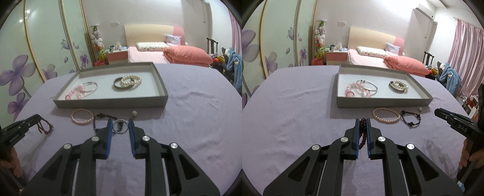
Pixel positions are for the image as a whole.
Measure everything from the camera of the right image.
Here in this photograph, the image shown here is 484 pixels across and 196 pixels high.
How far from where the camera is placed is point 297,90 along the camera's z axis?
0.771 ft

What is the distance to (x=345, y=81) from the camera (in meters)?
0.31

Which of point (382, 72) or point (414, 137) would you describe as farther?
point (382, 72)

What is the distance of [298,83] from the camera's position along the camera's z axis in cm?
26.1

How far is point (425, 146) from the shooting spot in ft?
0.52

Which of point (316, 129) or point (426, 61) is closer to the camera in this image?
point (316, 129)

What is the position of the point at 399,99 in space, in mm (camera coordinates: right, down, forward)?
(95, 6, 230)

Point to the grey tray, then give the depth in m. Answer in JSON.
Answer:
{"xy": [382, 102], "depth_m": 0.226}

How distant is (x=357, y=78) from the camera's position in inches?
13.55

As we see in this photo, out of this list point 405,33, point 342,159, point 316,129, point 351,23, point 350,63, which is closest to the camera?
point 342,159

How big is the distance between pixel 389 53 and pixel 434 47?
5.698 ft

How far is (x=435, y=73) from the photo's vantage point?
177.2 cm

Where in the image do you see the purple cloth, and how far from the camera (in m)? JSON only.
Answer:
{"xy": [292, 120], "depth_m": 0.157}

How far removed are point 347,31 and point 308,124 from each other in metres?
2.20

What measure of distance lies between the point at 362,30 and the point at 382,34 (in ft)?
1.62

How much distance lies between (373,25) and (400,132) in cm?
234.6

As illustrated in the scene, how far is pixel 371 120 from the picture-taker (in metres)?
0.20

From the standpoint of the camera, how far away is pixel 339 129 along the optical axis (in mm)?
172

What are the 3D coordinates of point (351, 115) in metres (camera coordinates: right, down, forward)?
(-0.024, 0.039, 0.205)
